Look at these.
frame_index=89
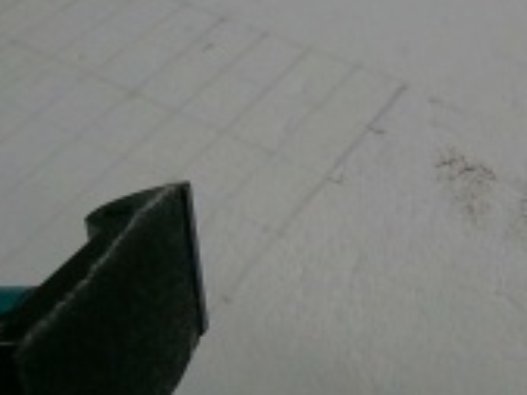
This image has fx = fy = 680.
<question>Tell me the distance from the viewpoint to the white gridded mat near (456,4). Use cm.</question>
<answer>approx. 24.7 cm</answer>
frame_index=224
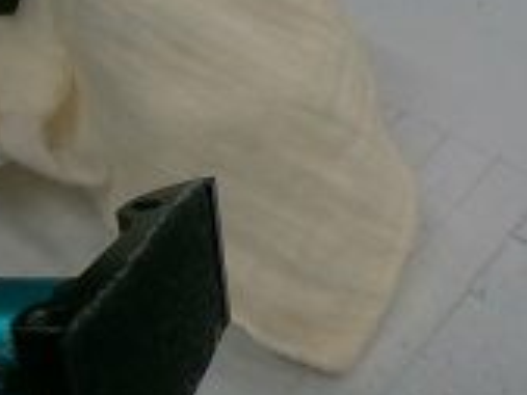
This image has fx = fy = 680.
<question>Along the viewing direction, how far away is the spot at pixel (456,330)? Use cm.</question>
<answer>approx. 17.6 cm</answer>
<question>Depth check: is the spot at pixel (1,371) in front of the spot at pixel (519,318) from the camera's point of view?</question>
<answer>yep</answer>
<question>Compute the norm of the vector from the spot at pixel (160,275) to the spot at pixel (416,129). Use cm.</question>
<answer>approx. 15.8 cm</answer>
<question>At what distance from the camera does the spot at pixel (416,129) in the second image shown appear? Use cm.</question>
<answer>approx. 22.7 cm</answer>
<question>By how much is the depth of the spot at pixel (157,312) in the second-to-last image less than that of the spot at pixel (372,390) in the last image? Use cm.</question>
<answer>7.9 cm</answer>
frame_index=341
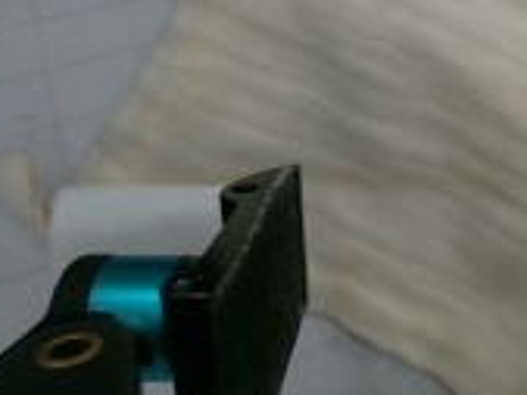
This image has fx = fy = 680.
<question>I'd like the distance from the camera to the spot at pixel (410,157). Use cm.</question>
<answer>approx. 16.3 cm</answer>
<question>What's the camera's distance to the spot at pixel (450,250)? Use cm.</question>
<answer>approx. 14.8 cm</answer>
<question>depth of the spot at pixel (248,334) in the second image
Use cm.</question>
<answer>approx. 18.7 cm</answer>
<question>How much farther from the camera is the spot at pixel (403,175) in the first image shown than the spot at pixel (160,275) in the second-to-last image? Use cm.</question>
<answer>10.9 cm</answer>
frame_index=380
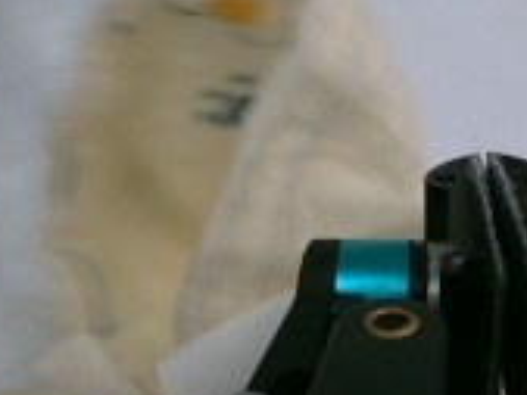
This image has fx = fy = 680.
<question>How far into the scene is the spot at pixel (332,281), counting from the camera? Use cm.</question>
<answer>approx. 8.5 cm</answer>
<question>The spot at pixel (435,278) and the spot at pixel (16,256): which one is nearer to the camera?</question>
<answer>the spot at pixel (435,278)</answer>
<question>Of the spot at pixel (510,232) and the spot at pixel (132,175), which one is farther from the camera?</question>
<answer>the spot at pixel (132,175)</answer>
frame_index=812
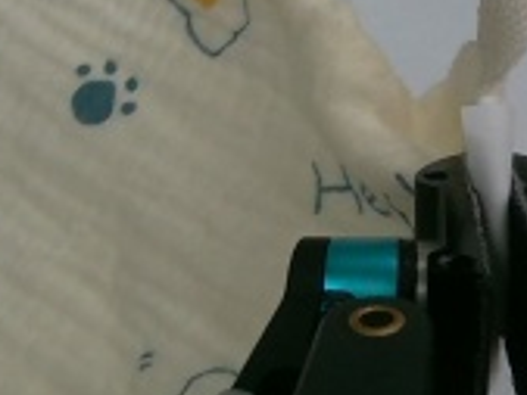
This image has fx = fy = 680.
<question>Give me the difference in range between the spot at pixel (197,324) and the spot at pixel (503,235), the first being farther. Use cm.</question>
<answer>approx. 5.9 cm</answer>
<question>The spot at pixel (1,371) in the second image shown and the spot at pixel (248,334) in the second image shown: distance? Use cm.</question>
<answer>approx. 11.5 cm</answer>
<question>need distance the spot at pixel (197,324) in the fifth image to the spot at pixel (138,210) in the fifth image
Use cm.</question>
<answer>approx. 3.3 cm</answer>
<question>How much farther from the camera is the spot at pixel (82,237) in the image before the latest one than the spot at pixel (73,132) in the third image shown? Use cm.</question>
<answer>5.6 cm</answer>
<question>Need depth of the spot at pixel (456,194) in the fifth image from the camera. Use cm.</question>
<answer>approx. 9.1 cm</answer>
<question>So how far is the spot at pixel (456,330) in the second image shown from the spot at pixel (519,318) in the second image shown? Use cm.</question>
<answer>approx. 1.8 cm</answer>
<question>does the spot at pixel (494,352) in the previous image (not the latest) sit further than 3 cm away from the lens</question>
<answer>yep</answer>
